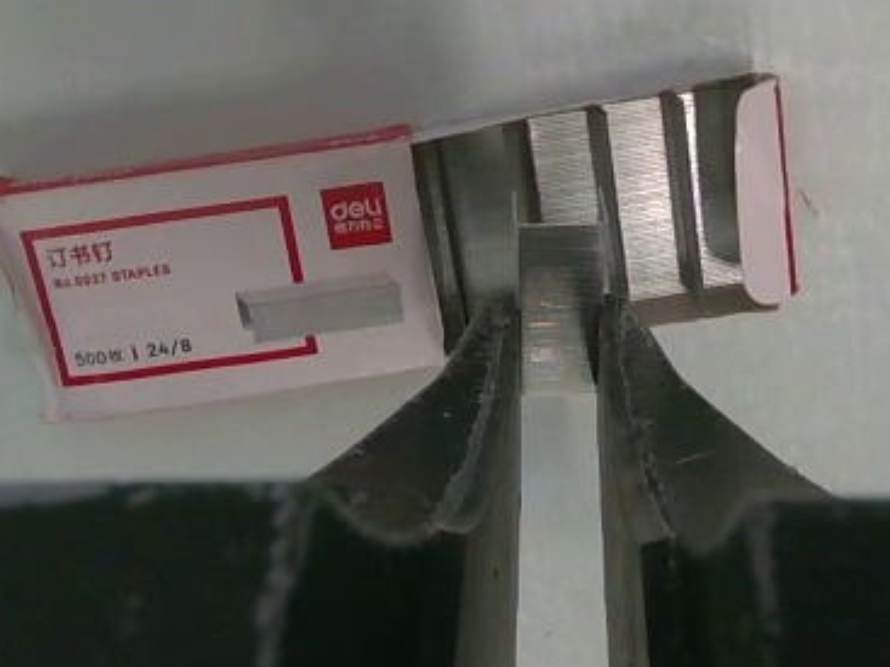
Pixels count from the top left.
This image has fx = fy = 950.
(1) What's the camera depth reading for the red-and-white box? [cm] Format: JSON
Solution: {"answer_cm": 15.0}
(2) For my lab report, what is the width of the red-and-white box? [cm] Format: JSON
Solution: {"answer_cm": 3.9}
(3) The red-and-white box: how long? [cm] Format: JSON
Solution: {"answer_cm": 6.5}
